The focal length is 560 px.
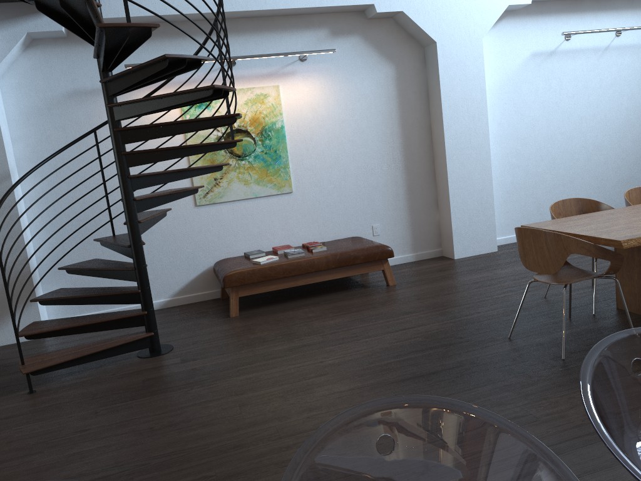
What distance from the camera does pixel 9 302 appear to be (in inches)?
162

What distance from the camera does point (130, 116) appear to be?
4.29 m

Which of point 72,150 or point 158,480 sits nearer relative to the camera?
point 158,480

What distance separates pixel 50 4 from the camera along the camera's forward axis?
342cm

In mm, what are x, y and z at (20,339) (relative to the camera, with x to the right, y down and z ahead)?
(-2957, 977, 5468)

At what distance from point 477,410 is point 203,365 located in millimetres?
3449

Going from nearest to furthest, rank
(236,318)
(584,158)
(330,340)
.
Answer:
(330,340) < (236,318) < (584,158)

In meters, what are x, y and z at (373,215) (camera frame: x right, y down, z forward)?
(0.64, -0.30, 6.69)

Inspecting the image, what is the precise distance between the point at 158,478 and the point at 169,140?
3.97 meters

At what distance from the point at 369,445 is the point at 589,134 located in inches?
296

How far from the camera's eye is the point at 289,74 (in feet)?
20.3

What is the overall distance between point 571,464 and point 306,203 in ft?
14.5

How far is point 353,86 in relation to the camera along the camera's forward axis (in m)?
6.43

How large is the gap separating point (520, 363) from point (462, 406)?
108 inches

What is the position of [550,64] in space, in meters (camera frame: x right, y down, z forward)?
(2.96, -2.26, 7.13)

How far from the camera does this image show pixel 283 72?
6.18m

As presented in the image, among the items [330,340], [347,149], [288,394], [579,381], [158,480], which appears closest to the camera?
[579,381]

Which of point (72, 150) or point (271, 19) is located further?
point (271, 19)

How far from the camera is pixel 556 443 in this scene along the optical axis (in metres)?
2.64

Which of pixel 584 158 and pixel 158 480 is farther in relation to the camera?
pixel 584 158

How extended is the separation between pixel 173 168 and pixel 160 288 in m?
1.32

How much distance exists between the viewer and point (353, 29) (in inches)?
250

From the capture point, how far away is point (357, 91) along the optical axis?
6445mm
